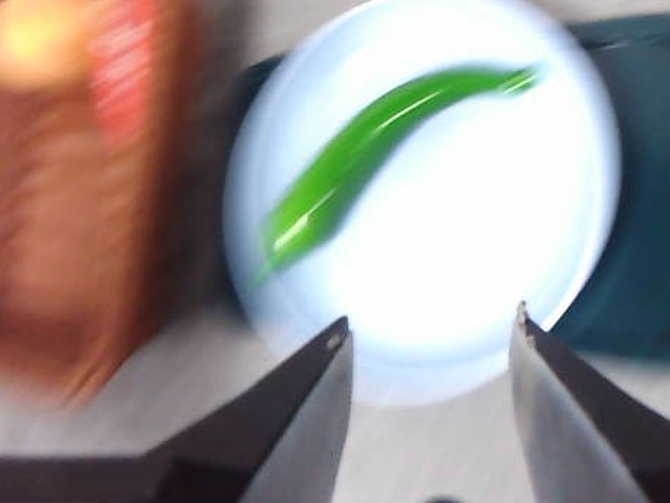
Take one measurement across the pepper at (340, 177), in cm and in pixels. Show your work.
Physical size ~ 14.4 cm
Opposite edges: (261, 237), (487, 68)
Size in the image = sqrt((487 - 261)**2 + (237 - 68)**2) = 282 px
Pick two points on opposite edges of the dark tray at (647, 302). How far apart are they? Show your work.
Physical size ~ 15.2 cm
Opposite edges: (633, 355), (651, 15)
Size in the image = sqrt((651 - 633)**2 + (355 - 15)**2) = 340 px
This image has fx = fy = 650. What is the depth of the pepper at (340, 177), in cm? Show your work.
Distance from the camera = focal length * physical size / size in the image = 650 * 14.4 / 282 = 33.2 cm
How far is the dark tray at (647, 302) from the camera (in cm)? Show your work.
Distance from the camera = focal length * physical size / size in the image = 650 * 15.2 / 340 = 29.1 cm
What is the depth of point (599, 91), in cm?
30.3
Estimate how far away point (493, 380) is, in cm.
30.8
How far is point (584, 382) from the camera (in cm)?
10.1
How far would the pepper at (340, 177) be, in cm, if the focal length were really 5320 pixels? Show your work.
Distance from the camera = focal length * physical size / size in the image = 5320 * 14.4 / 282 = 271.7 cm
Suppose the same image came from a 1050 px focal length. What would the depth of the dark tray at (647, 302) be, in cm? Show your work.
Distance from the camera = focal length * physical size / size in the image = 1050 * 15.2 / 340 = 46.9 cm
